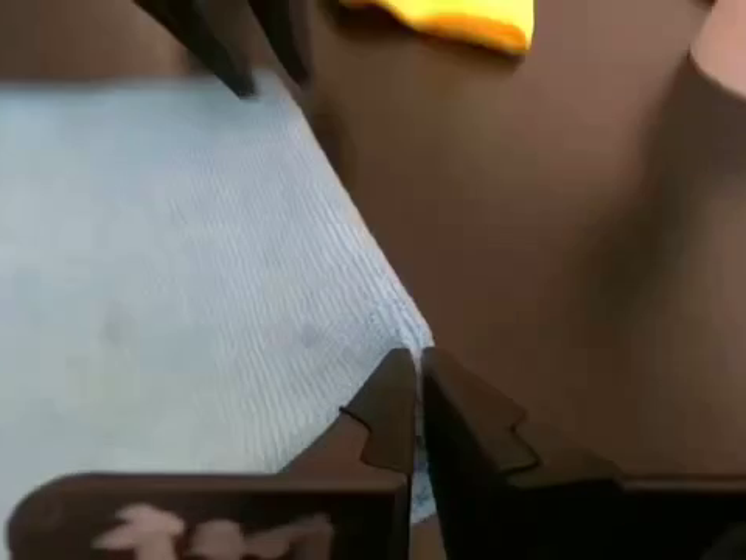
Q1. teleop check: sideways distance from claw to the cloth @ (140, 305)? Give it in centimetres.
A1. left: 8.2

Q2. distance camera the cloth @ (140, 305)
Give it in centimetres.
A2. 16.1

